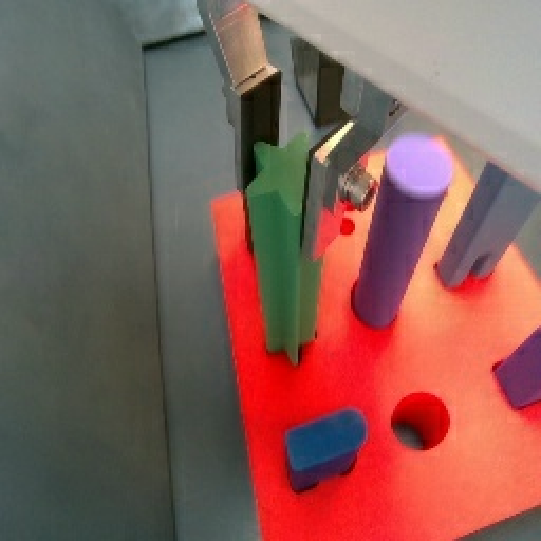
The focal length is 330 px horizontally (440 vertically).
- Depth to the surface at column 161, row 110, please.
A. 44.8 centimeters
B. 22.9 centimeters
- A. 44.8 centimeters
- Of the two, the surface at column 392, row 396 and the surface at column 425, row 165, which is closest to the camera?
A. the surface at column 392, row 396
B. the surface at column 425, row 165
- B. the surface at column 425, row 165
- What's the depth to the surface at column 229, row 468?
A. 44.4 centimeters
B. 25.1 centimeters
C. 78.5 centimeters
- B. 25.1 centimeters
- i need the depth for the surface at column 129, row 337
A. 27.2 centimeters
B. 2.7 centimeters
C. 5.9 centimeters
D. 12.6 centimeters
- A. 27.2 centimeters
- In this picture, how far from the camera is the surface at column 493, row 237?
A. 12.5 centimeters
B. 7.3 centimeters
C. 21.4 centimeters
- C. 21.4 centimeters
- Guess how far the surface at column 227, row 487 is from the lens.
A. 48.1 centimeters
B. 6.4 centimeters
C. 12.5 centimeters
D. 24.5 centimeters
- D. 24.5 centimeters
